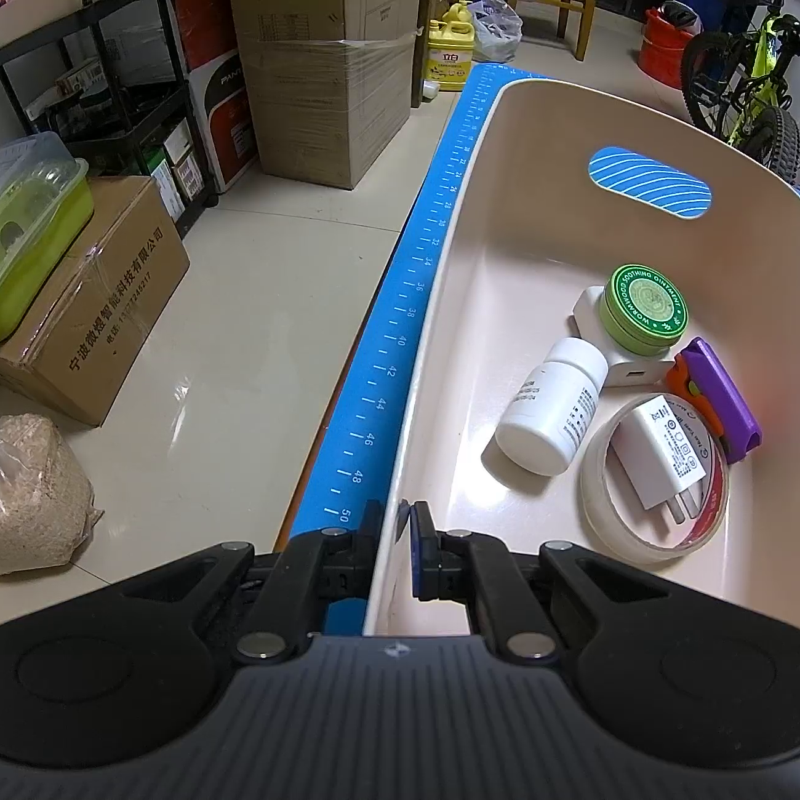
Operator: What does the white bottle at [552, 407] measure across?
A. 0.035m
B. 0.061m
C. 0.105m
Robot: A.
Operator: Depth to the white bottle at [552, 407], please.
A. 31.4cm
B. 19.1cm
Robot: B.
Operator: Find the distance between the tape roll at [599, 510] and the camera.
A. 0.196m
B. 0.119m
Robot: A.
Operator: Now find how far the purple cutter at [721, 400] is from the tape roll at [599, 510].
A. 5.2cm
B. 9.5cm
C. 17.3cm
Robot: B.
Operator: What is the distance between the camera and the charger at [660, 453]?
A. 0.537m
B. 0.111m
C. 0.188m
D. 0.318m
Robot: C.
